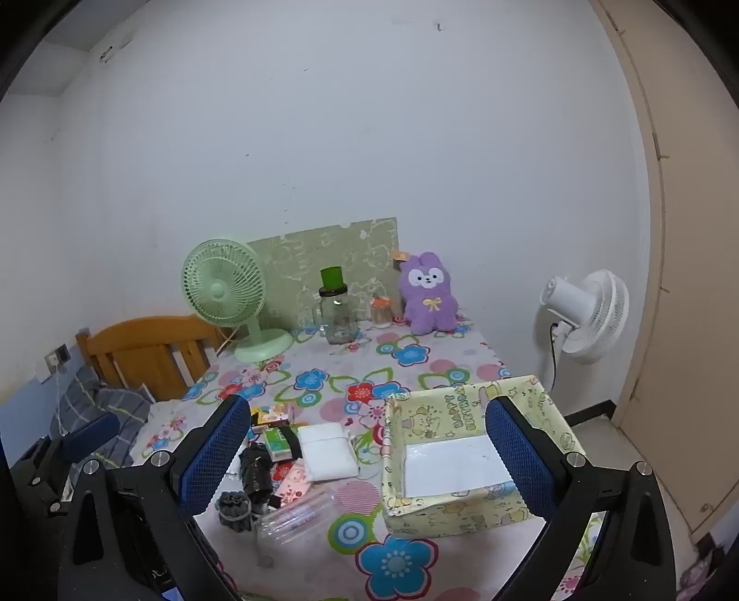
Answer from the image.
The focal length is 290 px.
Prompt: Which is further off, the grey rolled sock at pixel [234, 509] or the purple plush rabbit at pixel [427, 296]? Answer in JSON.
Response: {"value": "purple plush rabbit"}

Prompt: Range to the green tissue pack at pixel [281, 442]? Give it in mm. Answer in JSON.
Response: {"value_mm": 365}

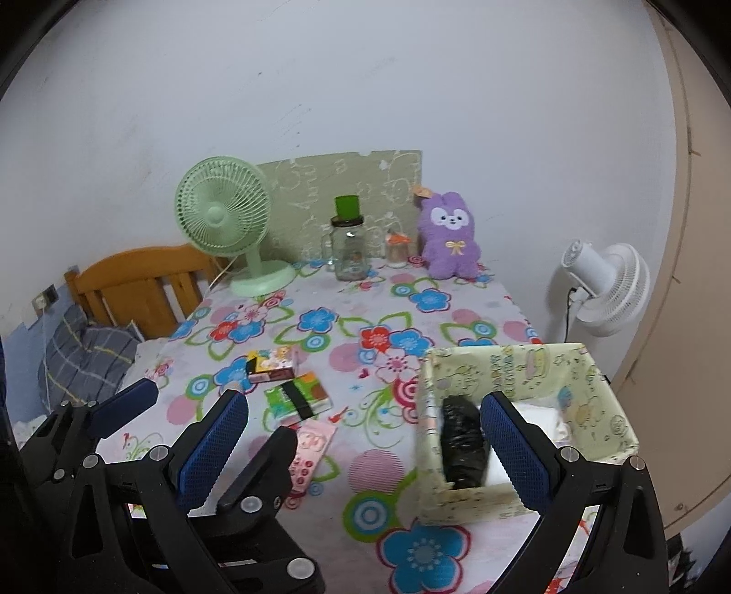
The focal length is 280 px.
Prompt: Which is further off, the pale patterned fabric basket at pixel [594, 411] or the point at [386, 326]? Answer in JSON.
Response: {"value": "point at [386, 326]"}

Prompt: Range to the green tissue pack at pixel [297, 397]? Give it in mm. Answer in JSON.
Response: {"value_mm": 327}

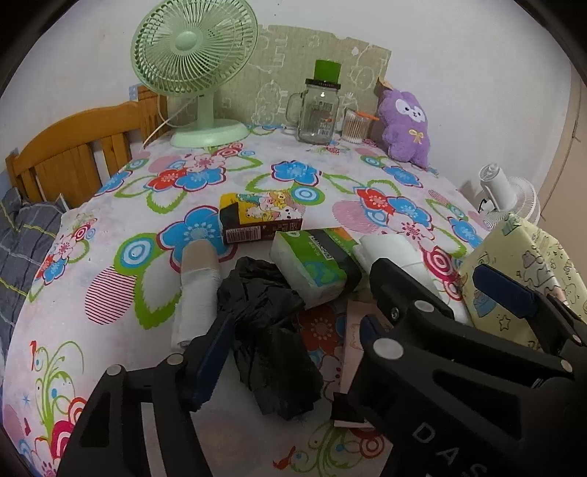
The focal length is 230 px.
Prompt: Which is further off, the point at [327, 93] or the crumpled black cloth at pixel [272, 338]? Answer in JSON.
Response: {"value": "point at [327, 93]"}

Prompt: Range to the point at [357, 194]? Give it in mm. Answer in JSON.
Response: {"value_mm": 296}

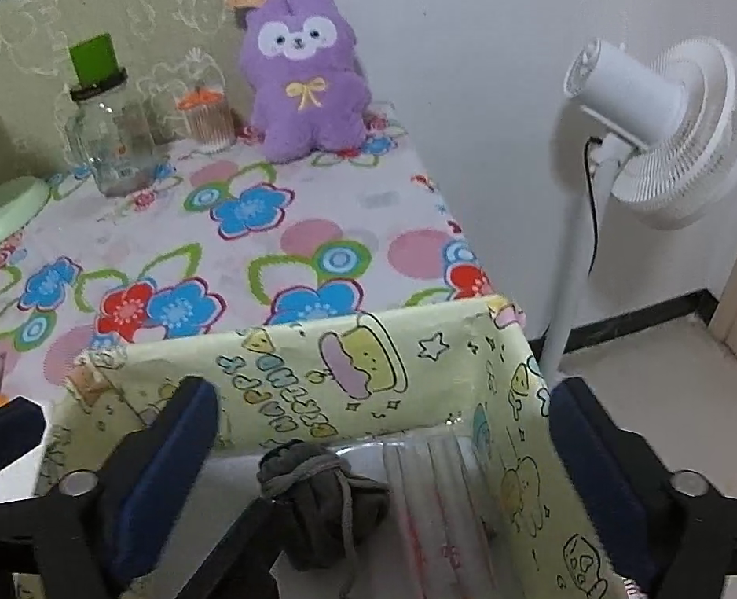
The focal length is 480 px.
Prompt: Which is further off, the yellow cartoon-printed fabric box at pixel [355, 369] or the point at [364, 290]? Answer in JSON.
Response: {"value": "point at [364, 290]"}

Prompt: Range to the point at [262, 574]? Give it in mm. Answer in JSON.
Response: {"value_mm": 94}

